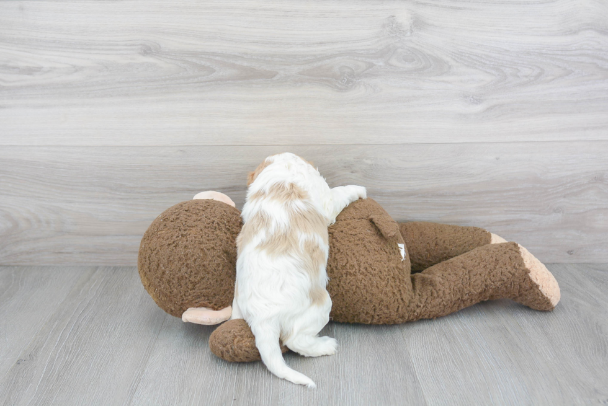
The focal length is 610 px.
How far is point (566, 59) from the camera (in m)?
1.179
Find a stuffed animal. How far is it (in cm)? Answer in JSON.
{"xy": [355, 269], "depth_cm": 104.9}
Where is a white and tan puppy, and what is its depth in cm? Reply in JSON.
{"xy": [286, 260], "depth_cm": 95.5}
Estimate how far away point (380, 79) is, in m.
1.181
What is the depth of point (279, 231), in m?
0.970
